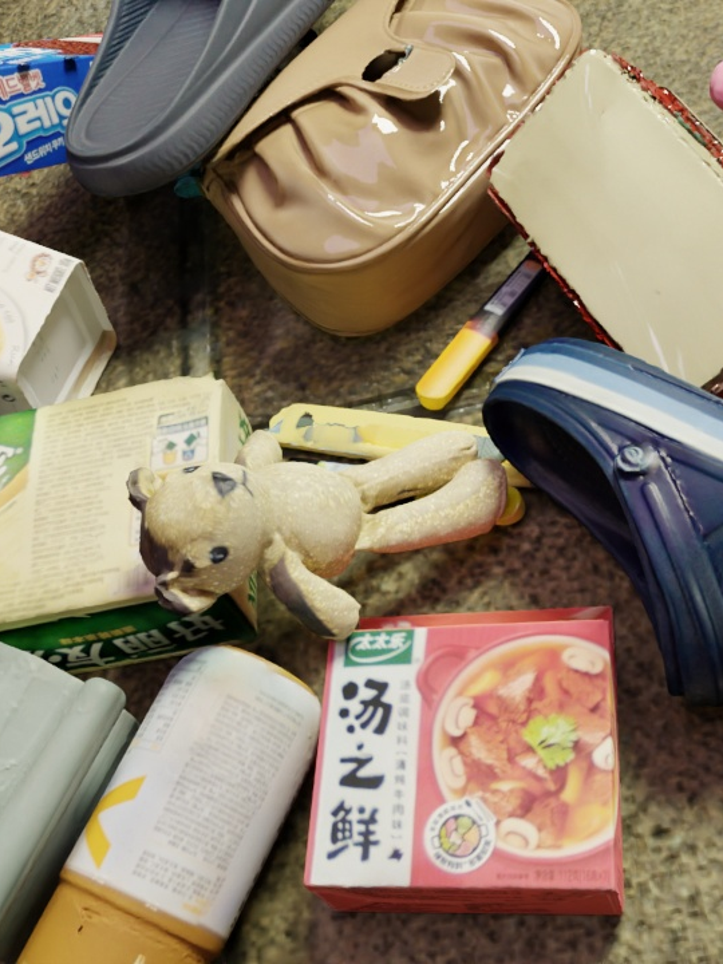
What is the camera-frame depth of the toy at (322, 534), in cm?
50.0
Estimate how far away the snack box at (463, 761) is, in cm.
47.6
